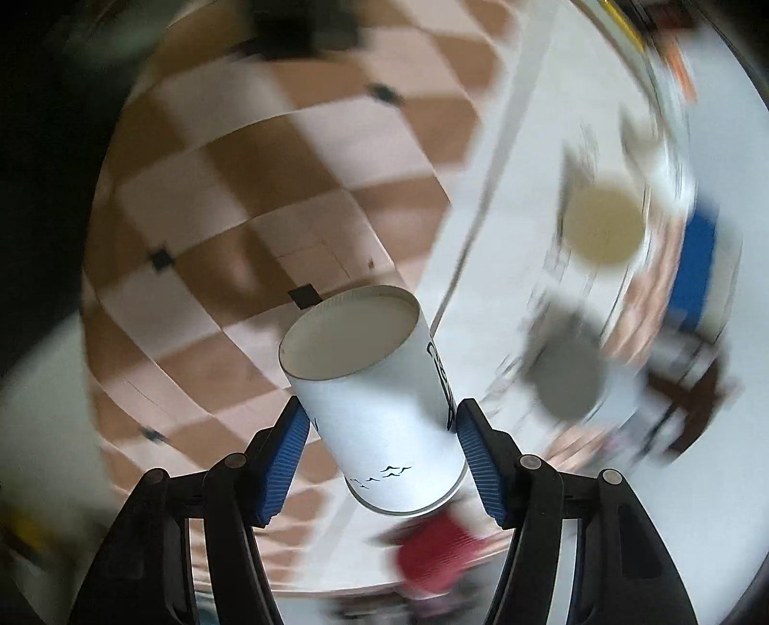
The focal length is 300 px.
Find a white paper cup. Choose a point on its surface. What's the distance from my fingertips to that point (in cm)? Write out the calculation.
Where the fingertips would meet: at (384, 408), depth ≈ 12.9 cm
White paper cup: at (380, 404), depth ≈ 9.0 cm
Ahead = object depth − fingertip depth = 9.0 − 12.9 = -3.9 cm
Right of the fingertips ≈ -0.2 cm
Down from the fingertips ≈ -1.2 cm
Distance = √(ahead² + right² + down²) = √((-3.9)² + (-0.2)² + (-1.2)²) = 4.1 cm
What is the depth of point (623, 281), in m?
0.252
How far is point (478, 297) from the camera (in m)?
0.190
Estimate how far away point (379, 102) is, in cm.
12.3
